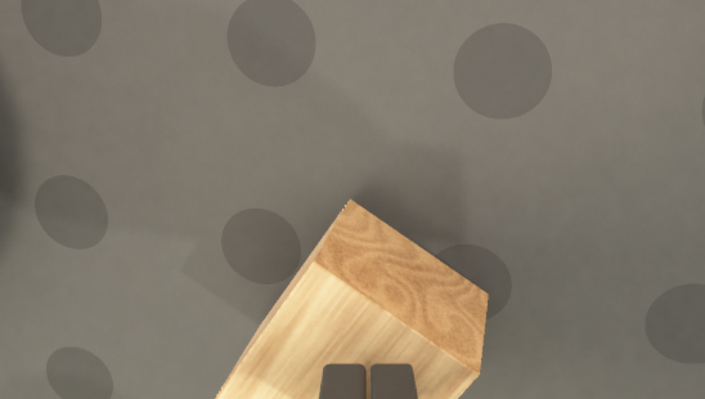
Q: Guess how far the spot at 91,227 is from the lens.
A: ~19.1cm
Q: How long would a straight line from the block near 358,322 to the spot at 91,227 be?
A: ~7.9cm
Q: Depth of the block near 358,322 from the viewer?
A: ~14.7cm
Q: Along the optical axis, what's the offset from the spot at 502,98 to the spot at 220,237?
A: ~2.6cm
Q: Depth reading at the spot at 674,110?
A: ~15.2cm
